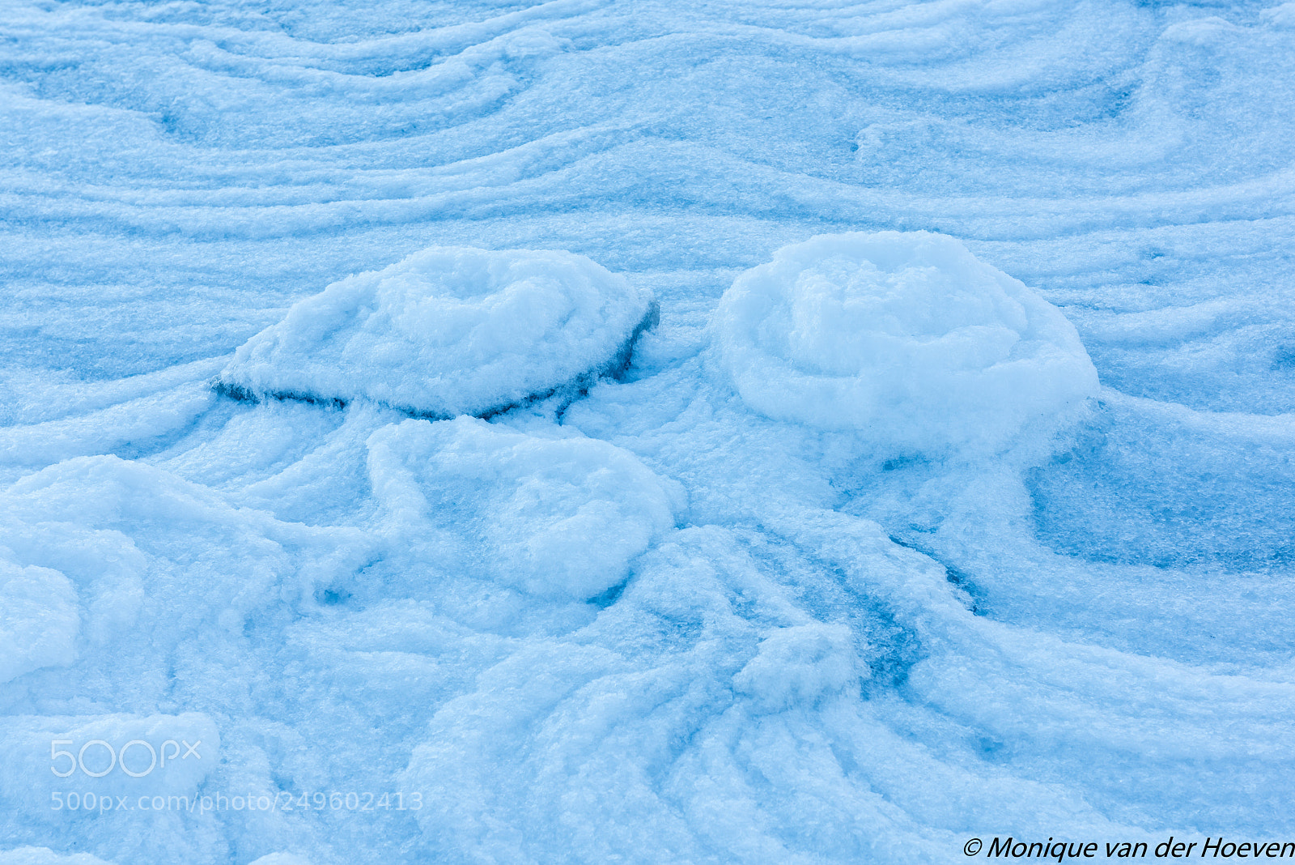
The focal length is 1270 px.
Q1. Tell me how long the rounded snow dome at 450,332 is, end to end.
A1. 48 centimeters

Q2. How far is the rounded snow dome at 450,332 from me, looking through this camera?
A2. 137 centimeters

